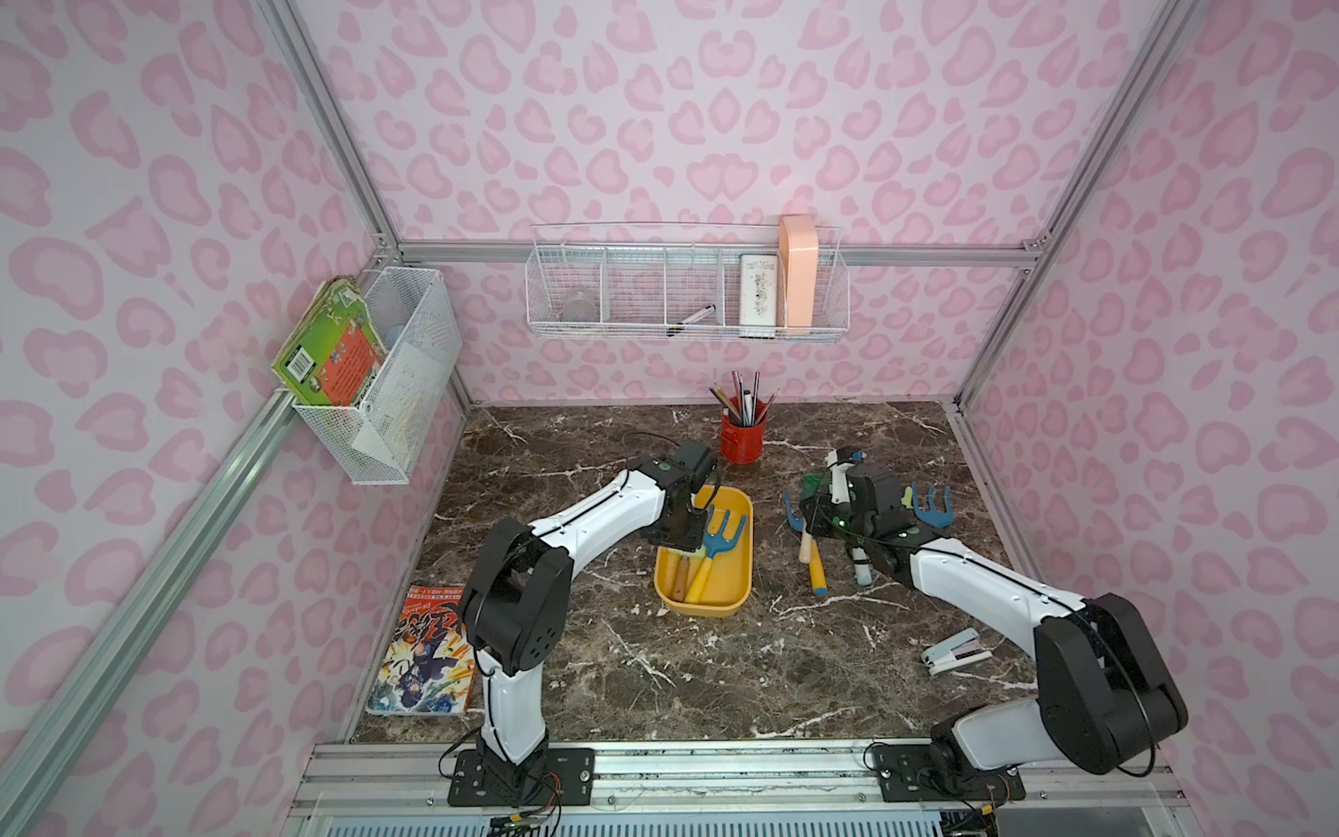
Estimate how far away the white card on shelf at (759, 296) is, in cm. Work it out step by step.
Edges: (759, 255), (759, 336)
Real span: about 15.1 cm
Span in pixels = 336 - 255 = 81 px
Focal length: about 520 px
Distance from the camera = focal length * real span / span in pixels = 520 * 15.1 / 81 = 96.9 cm
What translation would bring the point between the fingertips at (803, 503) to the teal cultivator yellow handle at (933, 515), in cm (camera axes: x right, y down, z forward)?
28.5, 3.9, 12.5
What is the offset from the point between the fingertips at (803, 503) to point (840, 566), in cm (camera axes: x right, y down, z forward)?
7.7, 12.2, 4.8
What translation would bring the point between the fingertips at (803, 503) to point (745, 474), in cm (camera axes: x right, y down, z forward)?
-8.0, -3.9, 18.9
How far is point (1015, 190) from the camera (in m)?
0.903
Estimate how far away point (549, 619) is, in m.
0.502
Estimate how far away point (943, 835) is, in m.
0.707
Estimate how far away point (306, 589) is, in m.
0.776
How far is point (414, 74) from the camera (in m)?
0.777
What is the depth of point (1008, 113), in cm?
82.3
